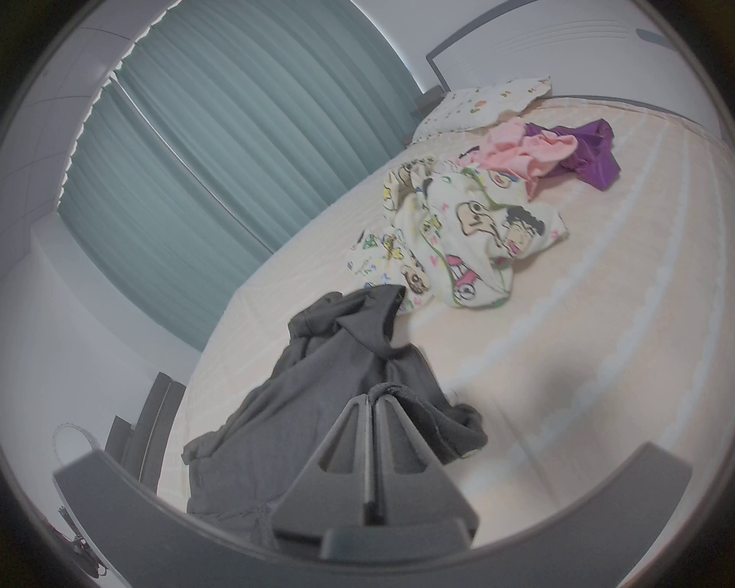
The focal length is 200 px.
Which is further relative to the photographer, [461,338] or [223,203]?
[223,203]

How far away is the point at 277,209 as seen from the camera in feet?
4.468

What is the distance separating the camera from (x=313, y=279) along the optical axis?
1.580 feet

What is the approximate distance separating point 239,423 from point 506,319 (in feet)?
1.329

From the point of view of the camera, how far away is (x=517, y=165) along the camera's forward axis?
0.599ft

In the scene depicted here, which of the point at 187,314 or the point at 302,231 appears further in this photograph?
the point at 187,314

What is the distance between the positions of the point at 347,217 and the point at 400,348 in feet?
1.949

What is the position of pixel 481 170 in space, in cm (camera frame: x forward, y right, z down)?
(16.7, 11.9, -12.8)

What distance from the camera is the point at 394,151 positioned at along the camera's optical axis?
1.318m

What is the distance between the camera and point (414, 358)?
0.584ft

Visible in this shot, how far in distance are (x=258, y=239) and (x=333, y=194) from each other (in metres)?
0.695

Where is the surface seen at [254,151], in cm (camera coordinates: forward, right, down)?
(108.7, -78.8, -100.3)

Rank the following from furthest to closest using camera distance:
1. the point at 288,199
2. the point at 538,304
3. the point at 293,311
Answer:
the point at 288,199 → the point at 293,311 → the point at 538,304

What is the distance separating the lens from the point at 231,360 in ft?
1.624

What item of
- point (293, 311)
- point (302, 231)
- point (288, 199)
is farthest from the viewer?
point (288, 199)

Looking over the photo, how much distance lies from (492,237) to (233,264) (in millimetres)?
1867

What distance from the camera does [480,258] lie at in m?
0.146

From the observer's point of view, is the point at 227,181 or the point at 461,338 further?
the point at 227,181

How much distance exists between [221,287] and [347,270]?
1783 mm

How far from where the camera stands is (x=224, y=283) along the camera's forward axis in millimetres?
1580

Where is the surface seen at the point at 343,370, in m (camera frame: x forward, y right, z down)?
(0.217, -0.026, 0.087)

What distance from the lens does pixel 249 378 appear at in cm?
36.2

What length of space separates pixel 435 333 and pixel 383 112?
1664 millimetres
